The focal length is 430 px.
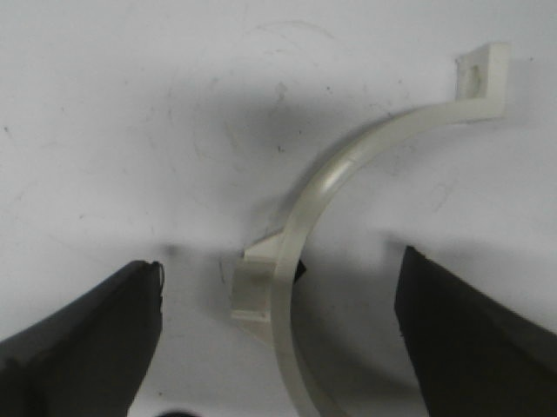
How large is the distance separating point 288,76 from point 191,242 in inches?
2.51

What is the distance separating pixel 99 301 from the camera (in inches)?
3.47

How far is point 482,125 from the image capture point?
0.14 metres

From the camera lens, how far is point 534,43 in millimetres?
140

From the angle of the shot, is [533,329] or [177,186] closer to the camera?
[533,329]

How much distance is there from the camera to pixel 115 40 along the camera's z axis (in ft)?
0.46

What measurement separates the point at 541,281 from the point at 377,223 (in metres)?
0.06

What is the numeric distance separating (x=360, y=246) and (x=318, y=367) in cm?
4.4

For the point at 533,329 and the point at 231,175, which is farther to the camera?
the point at 231,175

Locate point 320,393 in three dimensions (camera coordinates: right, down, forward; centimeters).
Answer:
(1.4, 6.8, 14.2)

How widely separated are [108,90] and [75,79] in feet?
0.04

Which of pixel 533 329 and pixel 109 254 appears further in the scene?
pixel 109 254

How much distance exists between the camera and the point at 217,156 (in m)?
0.14

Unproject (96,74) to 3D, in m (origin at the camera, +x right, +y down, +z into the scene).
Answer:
(-0.060, -0.037, 0.140)

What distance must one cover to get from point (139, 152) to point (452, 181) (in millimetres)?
104

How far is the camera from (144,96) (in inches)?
5.52

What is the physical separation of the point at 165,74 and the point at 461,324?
0.11 metres

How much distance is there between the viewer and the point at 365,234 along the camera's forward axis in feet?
0.47

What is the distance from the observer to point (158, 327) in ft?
0.38

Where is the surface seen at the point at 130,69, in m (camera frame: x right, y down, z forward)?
(-0.048, -0.039, 0.140)

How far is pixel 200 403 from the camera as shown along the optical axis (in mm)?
146
